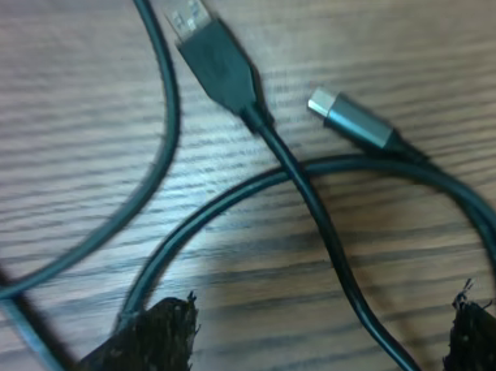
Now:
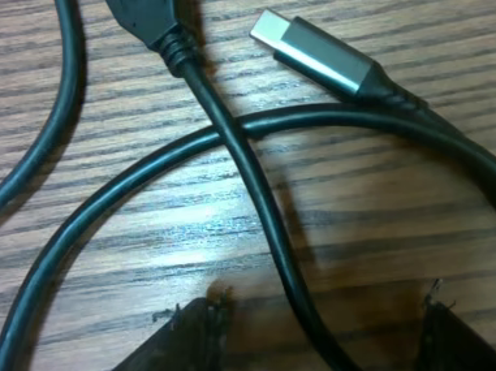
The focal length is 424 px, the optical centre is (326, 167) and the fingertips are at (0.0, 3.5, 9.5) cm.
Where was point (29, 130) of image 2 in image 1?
[134, 168]
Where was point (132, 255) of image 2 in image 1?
[211, 264]
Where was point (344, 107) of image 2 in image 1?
[371, 157]
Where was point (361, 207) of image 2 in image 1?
[380, 229]
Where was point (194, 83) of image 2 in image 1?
[270, 140]
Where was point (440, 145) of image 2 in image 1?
[438, 184]
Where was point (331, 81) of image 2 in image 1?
[364, 139]
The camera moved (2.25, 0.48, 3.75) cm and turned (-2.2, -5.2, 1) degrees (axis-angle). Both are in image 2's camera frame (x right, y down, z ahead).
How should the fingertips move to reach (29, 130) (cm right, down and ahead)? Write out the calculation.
In image 1: (134, 168)
Lens distortion: small
With the camera's turn undone = (134, 168) rotated by (2.2, 5.2, -1) degrees = (178, 155)
Parallax in x = 178 - 29 = 149 px
Pixels from centre = 178 - 326 = -148 px
Depth = (focal length * move right - pixels from centre * move ahead) / parallax = (424 * 2.25 - (-148) * 3.75) / 149 = (954 - (-555)) / 149 = 1509 / 149 = 10.1 cm
Right of the camera = (x - centre x) * depth / focal length = (29 - 326) * 10.1 / 424 = -7.1 cm
Down from the camera = (y - centre y) * depth / focal length = (130 - 167) * 10.1 / 424 = -0.9 cm
Offset = (right, down, depth) - fingertips = (-7.1, -0.9, 10.1) - (0.0, 3.5, 9.5) = (-7.1, -4.4, 0.6) cm
Would closing now pinch that exact spot? no
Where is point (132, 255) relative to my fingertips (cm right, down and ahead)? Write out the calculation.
In image 1: (211, 264)
Lens distortion: small
With the camera's turn undone = (211, 264) rotated by (2.2, 5.2, -1) degrees = (254, 247)
Parallax in x = 254 - 132 = 122 px
Pixels from centre = 254 - 326 = -72 px
Depth = (focal length * move right - pixels from centre * move ahead) / parallax = (424 * 2.25 - (-72) * 3.75) / 122 = (954 - (-270)) / 122 = 1224 / 122 = 10.0 cm
Right of the camera = (x - centre x) * depth / focal length = (132 - 326) * 10.0 / 424 = -4.6 cm
Down from the camera = (y - centre y) * depth / focal length = (255 - 167) * 10.0 / 424 = 2.1 cm
Offset = (right, down, depth) - fingertips = (-4.6, 2.1, 10.0) - (0.0, 3.5, 9.5) = (-4.6, -1.4, 0.5) cm
Would closing now pinch that exact spot? maybe
